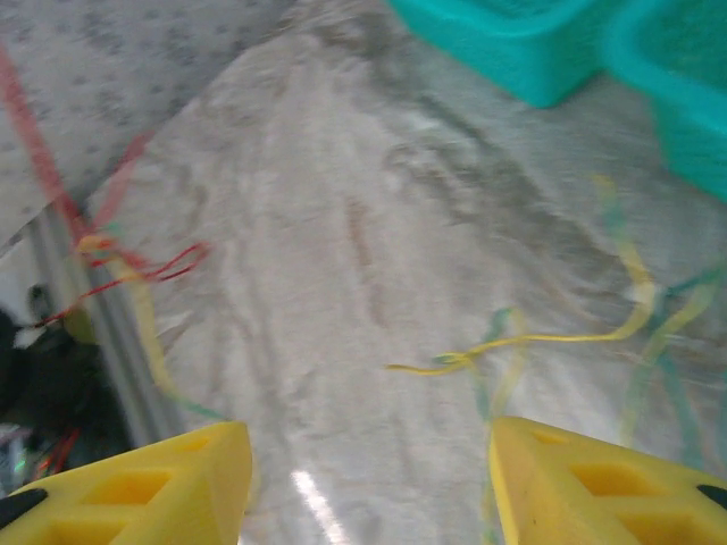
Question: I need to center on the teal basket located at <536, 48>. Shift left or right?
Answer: Confirmed: right.

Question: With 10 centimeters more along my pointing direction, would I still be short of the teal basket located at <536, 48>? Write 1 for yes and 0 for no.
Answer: 1

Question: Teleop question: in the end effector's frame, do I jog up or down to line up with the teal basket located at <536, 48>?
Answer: Move the gripper up.

